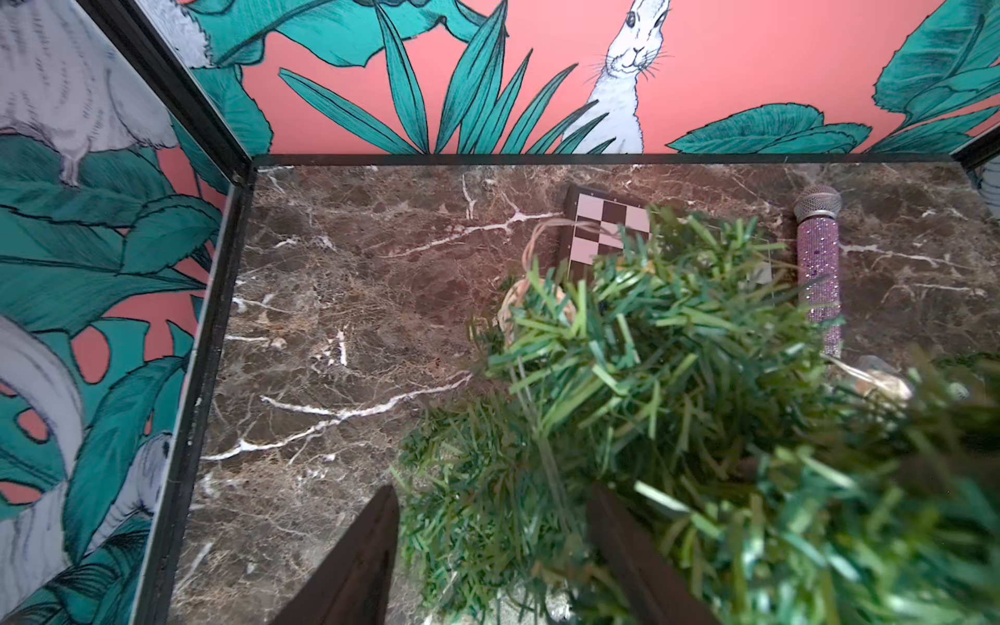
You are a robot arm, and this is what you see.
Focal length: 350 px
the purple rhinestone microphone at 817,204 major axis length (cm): 18.8
